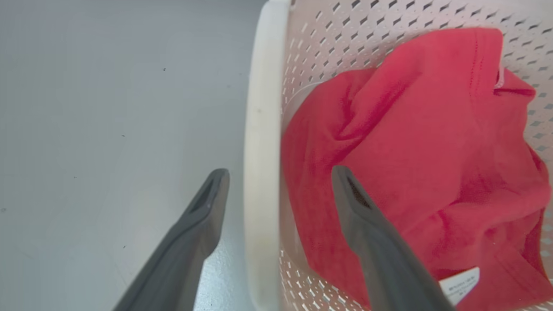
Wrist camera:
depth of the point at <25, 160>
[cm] 21.9
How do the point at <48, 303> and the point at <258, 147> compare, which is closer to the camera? point at <258, 147>
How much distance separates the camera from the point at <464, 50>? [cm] 16.2
